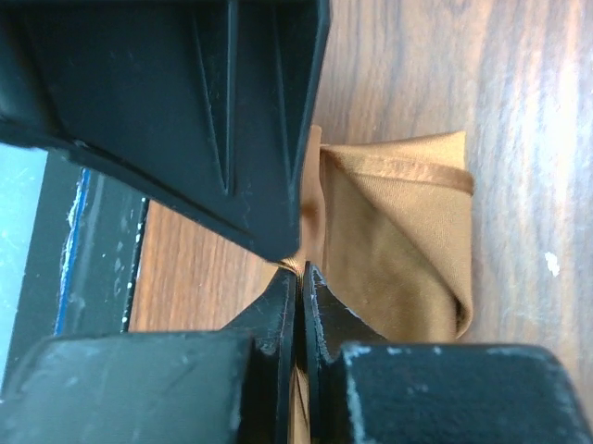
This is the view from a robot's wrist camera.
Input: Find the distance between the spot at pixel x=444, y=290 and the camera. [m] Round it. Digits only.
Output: 0.15
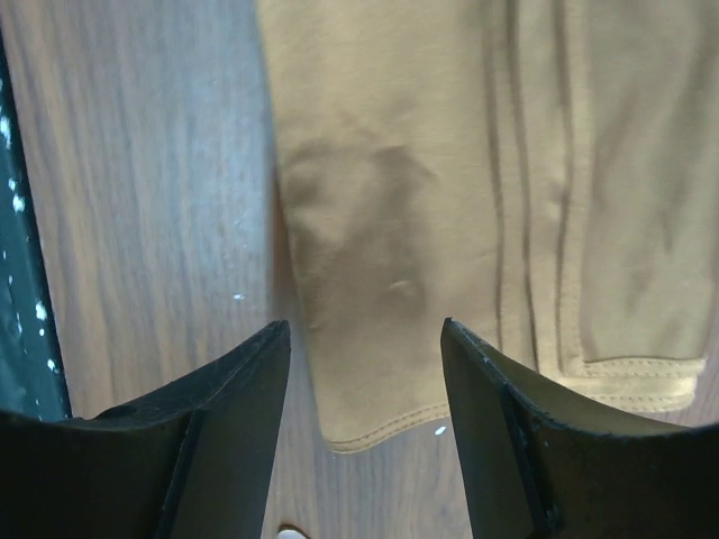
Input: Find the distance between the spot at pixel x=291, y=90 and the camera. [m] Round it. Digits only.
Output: 0.15
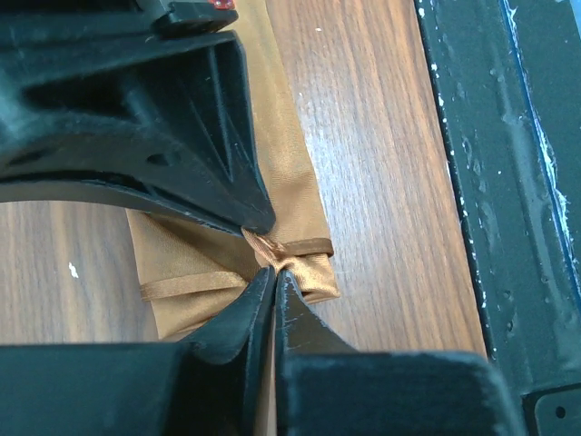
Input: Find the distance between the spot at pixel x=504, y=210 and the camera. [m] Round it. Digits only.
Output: 0.22
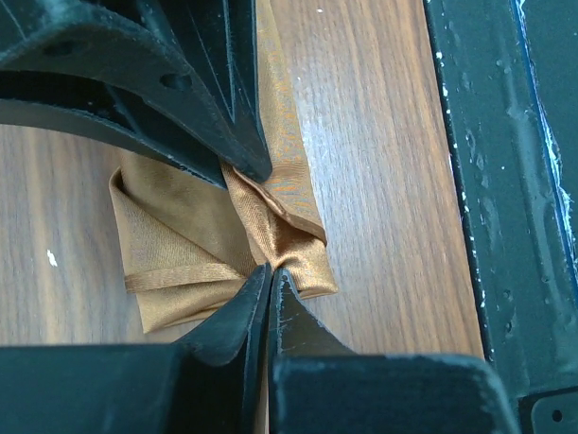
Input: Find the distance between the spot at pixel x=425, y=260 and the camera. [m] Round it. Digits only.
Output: 0.21
